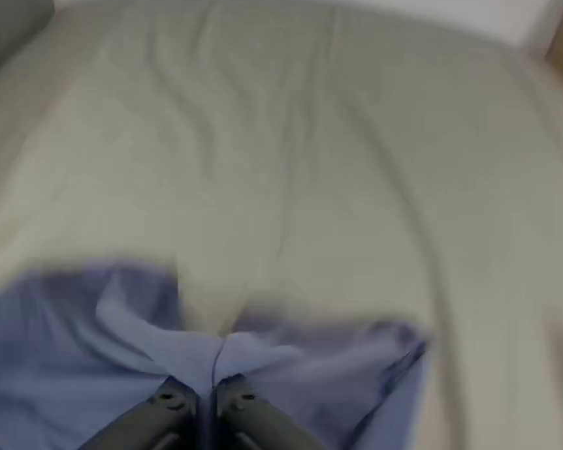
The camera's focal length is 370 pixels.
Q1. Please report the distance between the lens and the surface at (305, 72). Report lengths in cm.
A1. 60.8 cm

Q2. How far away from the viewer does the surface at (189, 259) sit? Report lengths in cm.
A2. 34.9 cm

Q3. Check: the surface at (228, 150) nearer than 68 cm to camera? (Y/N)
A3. Y

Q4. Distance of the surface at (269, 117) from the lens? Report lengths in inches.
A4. 20.0 in

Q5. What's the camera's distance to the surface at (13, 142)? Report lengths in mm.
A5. 413 mm

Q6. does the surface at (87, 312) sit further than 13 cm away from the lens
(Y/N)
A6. Y

